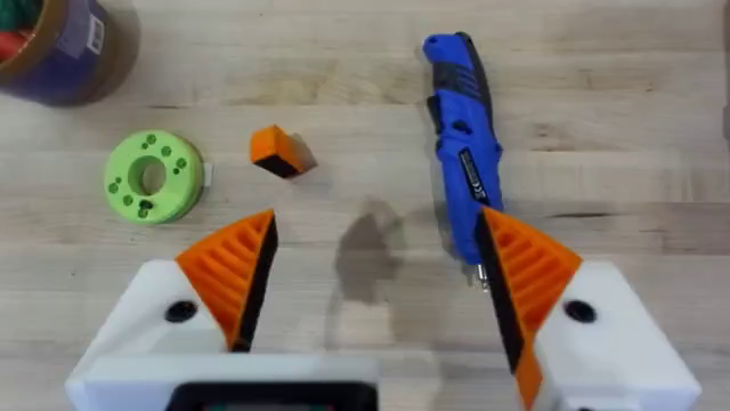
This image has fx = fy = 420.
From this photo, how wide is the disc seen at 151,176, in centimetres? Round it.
9 centimetres.

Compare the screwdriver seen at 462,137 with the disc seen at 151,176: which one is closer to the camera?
The screwdriver.

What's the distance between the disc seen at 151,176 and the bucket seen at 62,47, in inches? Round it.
5 inches.

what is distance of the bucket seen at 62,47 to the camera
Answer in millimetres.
347 millimetres.

